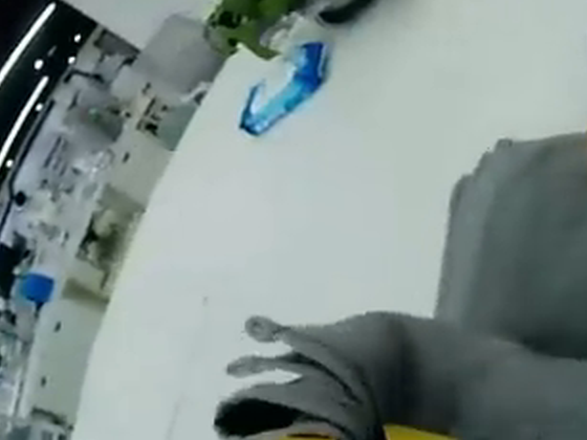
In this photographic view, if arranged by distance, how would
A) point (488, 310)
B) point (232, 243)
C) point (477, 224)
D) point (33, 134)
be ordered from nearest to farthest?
point (488, 310) < point (477, 224) < point (232, 243) < point (33, 134)

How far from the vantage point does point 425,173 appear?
0.343 m

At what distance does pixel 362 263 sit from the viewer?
13.86 inches

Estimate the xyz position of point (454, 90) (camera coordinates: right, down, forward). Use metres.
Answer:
(0.153, -0.130, 0.362)

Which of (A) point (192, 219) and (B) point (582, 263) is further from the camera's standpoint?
(A) point (192, 219)

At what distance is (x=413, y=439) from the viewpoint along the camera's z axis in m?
0.092

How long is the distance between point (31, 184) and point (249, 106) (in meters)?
5.651

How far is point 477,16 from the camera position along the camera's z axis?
0.389 metres

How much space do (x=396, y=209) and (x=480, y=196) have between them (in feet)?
0.303

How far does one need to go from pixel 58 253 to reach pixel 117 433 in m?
2.569

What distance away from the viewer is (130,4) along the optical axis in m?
3.142

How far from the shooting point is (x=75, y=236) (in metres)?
2.676

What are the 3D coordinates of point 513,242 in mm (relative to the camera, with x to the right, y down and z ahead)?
(139, 12, 231)

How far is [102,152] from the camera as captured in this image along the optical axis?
3183mm

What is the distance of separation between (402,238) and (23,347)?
5.597 metres

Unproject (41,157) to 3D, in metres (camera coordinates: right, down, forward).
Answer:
(-3.701, -0.971, 5.029)

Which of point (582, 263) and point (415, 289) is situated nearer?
point (582, 263)

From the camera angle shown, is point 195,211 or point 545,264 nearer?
point 545,264

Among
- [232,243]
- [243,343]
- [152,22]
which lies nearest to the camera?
[243,343]

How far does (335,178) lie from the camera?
1.457ft

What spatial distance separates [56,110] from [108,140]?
284.9cm

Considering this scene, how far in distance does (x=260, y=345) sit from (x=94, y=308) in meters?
2.378

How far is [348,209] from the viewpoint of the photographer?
0.401 meters
